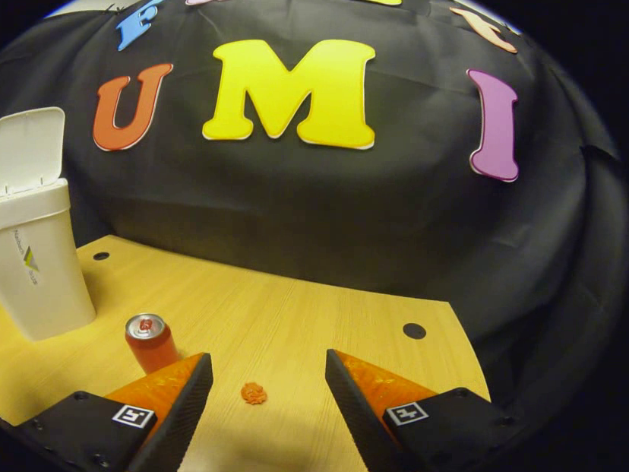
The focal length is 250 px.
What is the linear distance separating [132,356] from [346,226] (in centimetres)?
49.9

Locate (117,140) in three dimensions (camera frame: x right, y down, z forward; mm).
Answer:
(-543, -330, 472)

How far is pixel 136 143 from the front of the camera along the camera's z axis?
18.76 inches

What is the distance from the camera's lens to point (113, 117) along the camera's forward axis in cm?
44.8

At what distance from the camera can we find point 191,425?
0.070 metres

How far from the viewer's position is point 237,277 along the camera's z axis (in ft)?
1.870

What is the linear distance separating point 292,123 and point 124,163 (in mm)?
481

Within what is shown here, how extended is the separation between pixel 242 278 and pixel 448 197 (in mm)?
525

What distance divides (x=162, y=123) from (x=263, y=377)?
66.7cm

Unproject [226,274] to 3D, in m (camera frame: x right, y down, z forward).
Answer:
(-0.221, 0.112, 0.578)

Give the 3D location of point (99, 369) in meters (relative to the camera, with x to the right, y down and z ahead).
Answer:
(-0.322, 0.237, 0.207)

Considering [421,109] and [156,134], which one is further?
[156,134]

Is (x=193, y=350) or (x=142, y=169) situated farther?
(x=142, y=169)

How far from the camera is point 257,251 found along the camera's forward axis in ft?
1.895

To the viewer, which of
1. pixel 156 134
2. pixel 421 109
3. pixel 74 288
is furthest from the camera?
pixel 156 134

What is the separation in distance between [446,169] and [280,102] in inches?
14.38

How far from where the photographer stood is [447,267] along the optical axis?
53.0cm

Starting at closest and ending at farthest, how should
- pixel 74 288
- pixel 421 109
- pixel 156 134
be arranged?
1. pixel 74 288
2. pixel 421 109
3. pixel 156 134

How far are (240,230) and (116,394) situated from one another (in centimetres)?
51.1

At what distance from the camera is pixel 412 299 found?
0.584m

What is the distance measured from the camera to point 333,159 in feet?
1.496

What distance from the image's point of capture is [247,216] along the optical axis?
20.93 inches

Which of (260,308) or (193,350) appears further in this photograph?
(260,308)
